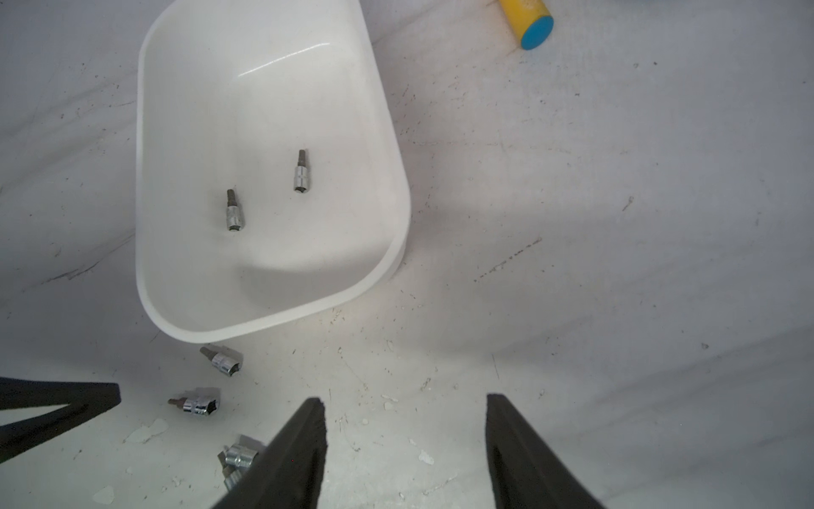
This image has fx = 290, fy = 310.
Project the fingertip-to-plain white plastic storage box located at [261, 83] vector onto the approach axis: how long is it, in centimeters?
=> Around 23.8 cm.
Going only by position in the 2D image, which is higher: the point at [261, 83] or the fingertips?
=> The point at [261, 83].
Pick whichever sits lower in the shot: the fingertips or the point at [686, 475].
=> The point at [686, 475].
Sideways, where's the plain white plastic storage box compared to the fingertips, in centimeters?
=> Left 13.4 cm.
